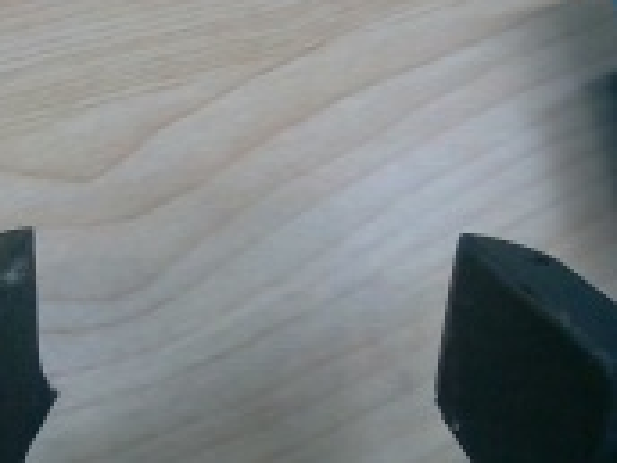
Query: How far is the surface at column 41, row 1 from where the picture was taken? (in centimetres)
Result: Close to 16.1 cm.
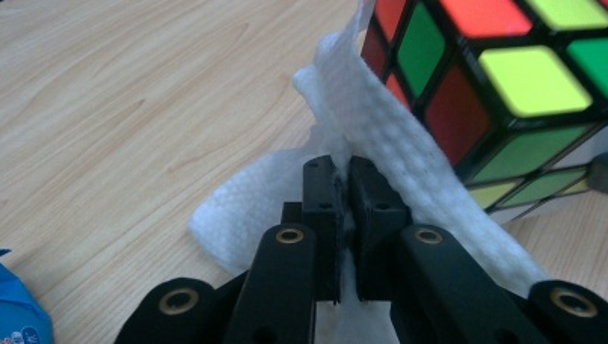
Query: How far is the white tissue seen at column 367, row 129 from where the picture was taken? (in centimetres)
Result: Close to 9.0 cm.
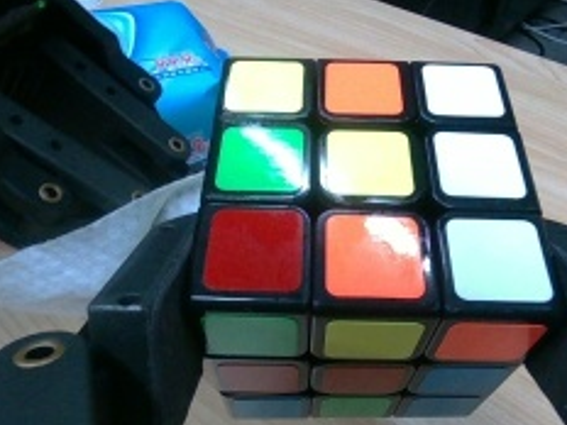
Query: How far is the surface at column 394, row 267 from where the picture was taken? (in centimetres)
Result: Close to 7.0 cm.
